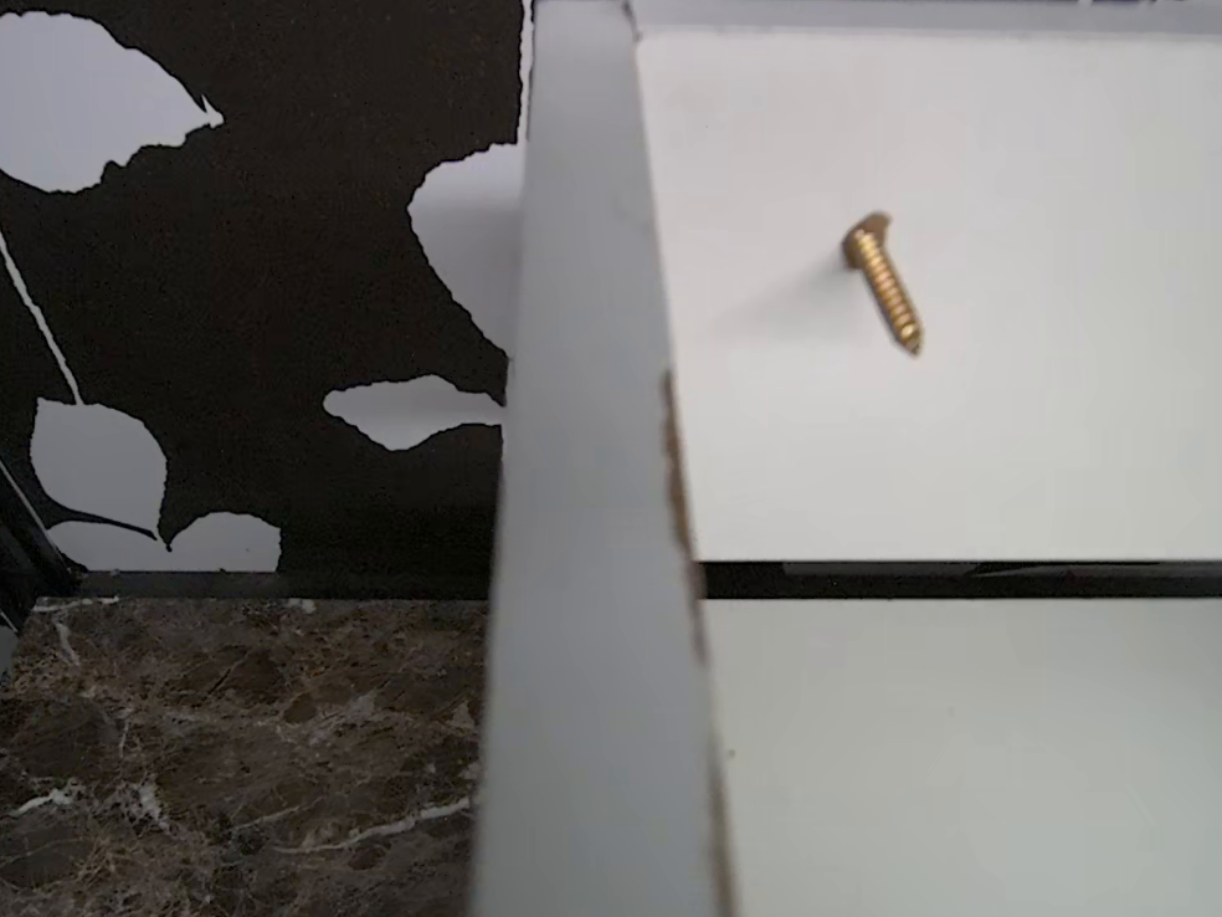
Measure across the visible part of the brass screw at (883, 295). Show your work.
Physical size ≈ 1.6 cm
Edges: (861, 220), (900, 349)
Apparent size = √((900 - 861)² + (349 - 220)²) = 135 px
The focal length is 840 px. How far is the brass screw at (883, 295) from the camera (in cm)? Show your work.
Distance = focal length × physical size / apparent size = 840 × 1.6 / 135 = 10.0 cm
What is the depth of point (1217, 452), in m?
0.135
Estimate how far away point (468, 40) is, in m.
0.309
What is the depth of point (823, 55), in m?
0.095
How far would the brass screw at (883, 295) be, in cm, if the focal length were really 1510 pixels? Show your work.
Distance = focal length × physical size / apparent size = 1510 × 1.6 / 135 = 17.9 cm
